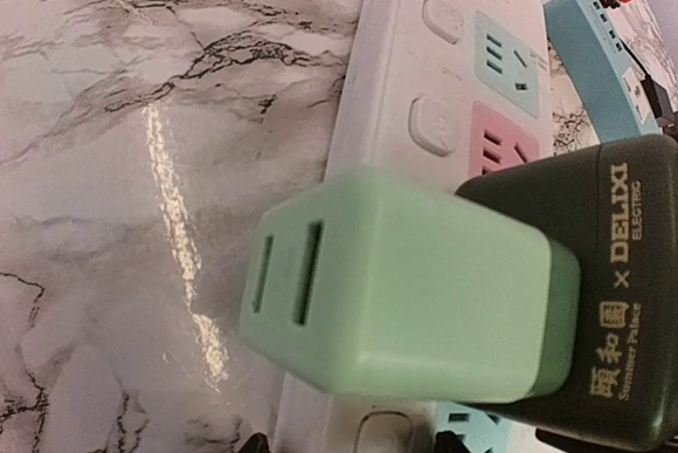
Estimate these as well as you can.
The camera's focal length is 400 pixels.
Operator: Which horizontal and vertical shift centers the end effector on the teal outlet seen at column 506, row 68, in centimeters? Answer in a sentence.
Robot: Move 5.4 centimeters right and 9.3 centimeters up.
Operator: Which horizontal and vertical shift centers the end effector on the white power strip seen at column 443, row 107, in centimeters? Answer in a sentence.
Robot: Move 2.5 centimeters right and 7.9 centimeters up.
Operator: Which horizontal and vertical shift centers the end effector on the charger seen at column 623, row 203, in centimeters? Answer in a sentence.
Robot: Move 4.5 centimeters right and 7.1 centimeters up.
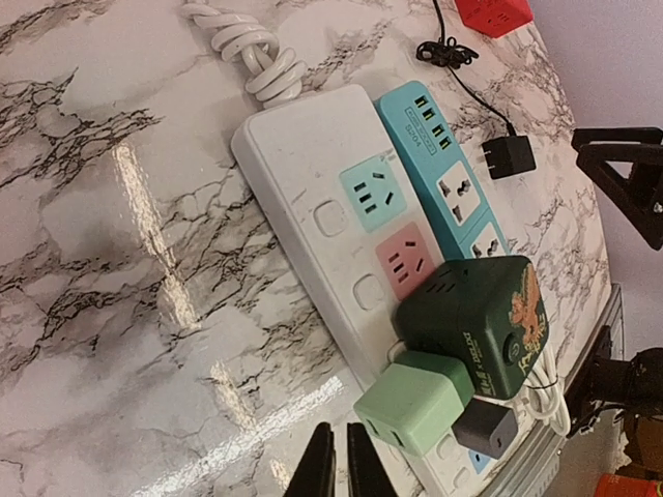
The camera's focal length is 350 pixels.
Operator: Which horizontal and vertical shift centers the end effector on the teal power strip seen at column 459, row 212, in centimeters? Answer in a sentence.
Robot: Move 7.7 centimeters right and 2.2 centimeters up.
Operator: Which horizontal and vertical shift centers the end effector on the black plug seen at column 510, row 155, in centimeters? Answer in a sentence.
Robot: Move 14.4 centimeters right and 5.4 centimeters up.
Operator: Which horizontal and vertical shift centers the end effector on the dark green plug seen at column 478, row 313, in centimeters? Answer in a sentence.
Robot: Move 5.8 centimeters right and 0.7 centimeters up.
